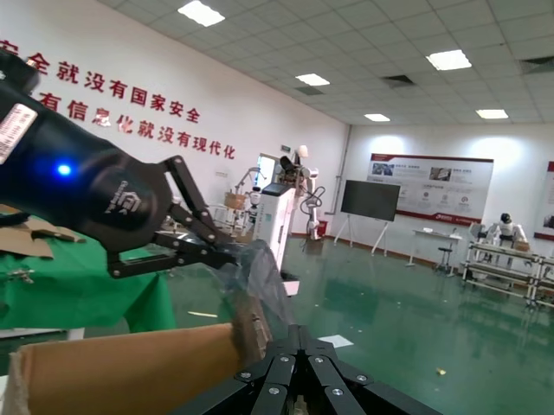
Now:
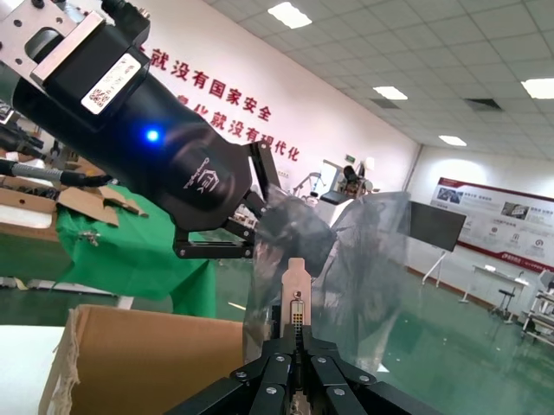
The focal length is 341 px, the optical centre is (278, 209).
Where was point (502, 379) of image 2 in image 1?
[452, 326]
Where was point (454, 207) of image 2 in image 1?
[389, 180]
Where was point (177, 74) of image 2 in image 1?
[92, 86]
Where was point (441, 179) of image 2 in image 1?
[373, 155]
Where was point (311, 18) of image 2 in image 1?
[223, 14]
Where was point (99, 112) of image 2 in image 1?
[2, 162]
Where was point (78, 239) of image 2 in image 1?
[8, 280]
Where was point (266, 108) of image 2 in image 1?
[193, 110]
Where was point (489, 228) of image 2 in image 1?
[421, 194]
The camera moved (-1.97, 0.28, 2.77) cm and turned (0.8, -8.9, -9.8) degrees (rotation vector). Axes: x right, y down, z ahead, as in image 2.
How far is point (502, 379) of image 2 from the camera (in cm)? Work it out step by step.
In image 1: (452, 326)
Lens distortion: small
Without the rotation = (452, 326) rotated by (-0.8, 8.9, 9.8) degrees = (500, 378)
Parallax in x = 500 - 502 = -2 px, too small to triangulate
Estimated depth: about 331.5 cm
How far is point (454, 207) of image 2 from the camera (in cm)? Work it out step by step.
In image 1: (389, 180)
Lens distortion: small
Without the rotation = (389, 180) rotated by (-0.8, 8.9, 9.8) degrees = (454, 208)
Parallax in y = 208 - 207 = 1 px, too small to triangulate
Estimated depth: about 714.8 cm
